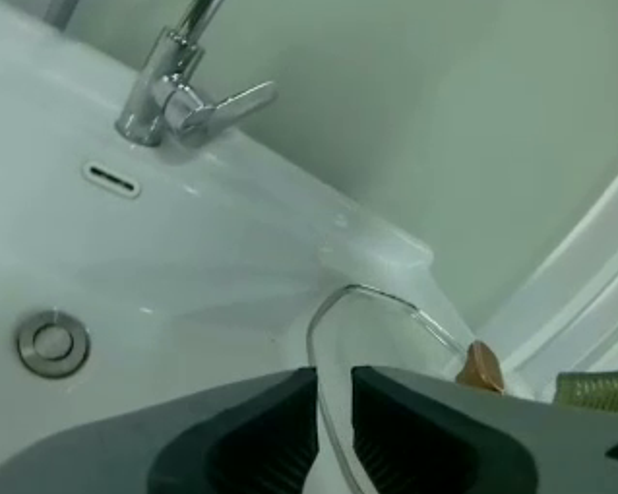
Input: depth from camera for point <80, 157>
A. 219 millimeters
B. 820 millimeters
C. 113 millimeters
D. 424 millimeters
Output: A
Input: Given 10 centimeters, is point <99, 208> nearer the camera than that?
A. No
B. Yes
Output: A
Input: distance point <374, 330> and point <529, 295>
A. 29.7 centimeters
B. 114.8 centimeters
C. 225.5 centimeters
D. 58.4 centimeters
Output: B
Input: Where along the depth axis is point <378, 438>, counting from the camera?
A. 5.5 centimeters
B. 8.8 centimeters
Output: B
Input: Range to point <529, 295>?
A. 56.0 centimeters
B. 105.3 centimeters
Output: B
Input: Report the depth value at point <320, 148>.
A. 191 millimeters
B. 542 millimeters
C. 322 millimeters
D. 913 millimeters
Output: B
